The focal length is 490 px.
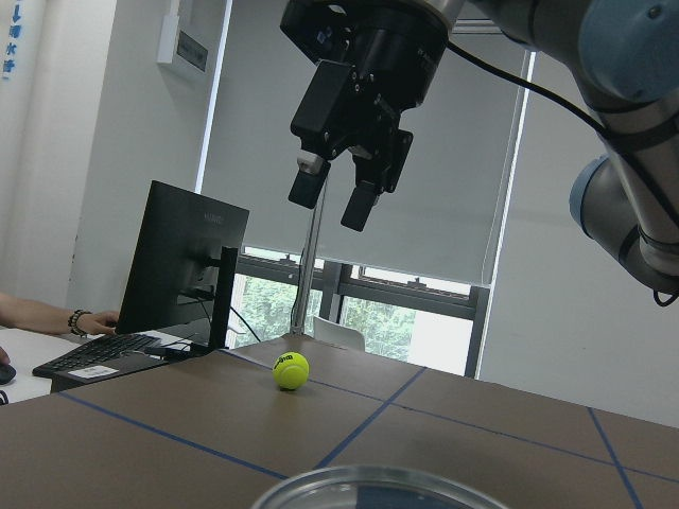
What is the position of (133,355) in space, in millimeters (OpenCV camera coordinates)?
(-457, 220, 1089)

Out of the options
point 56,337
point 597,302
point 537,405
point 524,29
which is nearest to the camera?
point 524,29

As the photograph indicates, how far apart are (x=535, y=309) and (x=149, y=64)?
83.89 inches

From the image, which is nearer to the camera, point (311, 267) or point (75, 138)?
point (311, 267)

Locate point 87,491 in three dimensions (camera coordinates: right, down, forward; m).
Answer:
(-0.247, 0.231, 0.481)

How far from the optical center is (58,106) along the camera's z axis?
2076 mm

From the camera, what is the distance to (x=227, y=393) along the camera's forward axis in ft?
2.717

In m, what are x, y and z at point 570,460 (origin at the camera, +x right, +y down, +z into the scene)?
(0.373, 0.331, 0.795)

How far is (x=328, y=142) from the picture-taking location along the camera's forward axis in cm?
34.6

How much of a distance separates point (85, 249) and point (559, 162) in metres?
2.155

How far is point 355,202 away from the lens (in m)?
0.448

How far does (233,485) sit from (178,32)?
7.884ft

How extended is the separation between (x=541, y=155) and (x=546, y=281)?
593mm

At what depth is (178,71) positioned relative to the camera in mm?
2484

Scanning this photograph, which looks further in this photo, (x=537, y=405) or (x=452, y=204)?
(x=452, y=204)

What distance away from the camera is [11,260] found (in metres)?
2.092

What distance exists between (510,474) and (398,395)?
330mm

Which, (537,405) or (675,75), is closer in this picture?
(675,75)

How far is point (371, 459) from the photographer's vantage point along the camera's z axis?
668 mm

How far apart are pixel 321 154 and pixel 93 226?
2.067 metres

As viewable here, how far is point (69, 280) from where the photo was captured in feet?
6.700

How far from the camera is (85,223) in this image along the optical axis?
2.080 m

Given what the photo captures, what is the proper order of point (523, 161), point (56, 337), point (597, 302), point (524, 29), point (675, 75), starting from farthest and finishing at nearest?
point (523, 161) > point (597, 302) > point (56, 337) > point (524, 29) > point (675, 75)
